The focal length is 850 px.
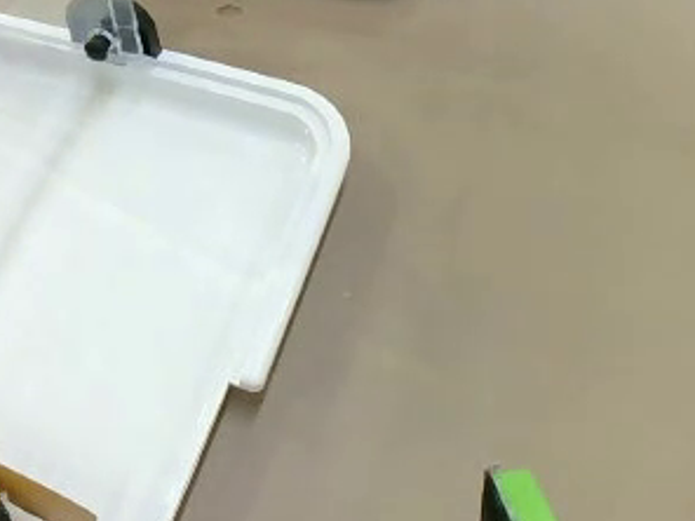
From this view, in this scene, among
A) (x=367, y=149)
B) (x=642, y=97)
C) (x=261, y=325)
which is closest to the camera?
(x=261, y=325)

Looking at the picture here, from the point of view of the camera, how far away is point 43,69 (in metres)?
0.495

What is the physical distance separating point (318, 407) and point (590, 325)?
0.515 feet

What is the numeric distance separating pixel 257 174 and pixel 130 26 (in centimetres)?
11.0

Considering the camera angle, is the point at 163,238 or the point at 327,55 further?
the point at 327,55

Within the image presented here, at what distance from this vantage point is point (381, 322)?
1.457 ft

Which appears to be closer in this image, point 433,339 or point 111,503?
point 111,503

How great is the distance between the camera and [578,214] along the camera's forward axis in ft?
1.606

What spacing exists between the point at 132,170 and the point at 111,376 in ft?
0.408

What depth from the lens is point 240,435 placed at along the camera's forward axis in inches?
16.03

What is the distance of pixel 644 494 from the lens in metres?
0.413

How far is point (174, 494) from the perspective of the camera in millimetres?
374

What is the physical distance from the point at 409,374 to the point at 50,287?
0.193 m

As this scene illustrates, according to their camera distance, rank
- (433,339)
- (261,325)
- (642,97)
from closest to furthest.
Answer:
(261,325), (433,339), (642,97)

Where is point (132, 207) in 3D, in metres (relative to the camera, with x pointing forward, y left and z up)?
(0.455, 0.117, 0.029)

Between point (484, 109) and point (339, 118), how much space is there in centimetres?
10.4

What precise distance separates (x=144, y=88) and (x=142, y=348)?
0.164 meters

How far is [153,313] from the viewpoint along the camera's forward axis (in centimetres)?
42.7

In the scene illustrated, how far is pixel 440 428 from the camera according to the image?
42.0 cm

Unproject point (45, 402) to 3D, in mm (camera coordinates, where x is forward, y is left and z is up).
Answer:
(399, 148, -71)

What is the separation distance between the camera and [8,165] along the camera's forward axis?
46.3 centimetres

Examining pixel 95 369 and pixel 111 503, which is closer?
pixel 111 503

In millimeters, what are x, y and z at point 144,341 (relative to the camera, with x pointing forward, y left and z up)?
(419, 102, -41)
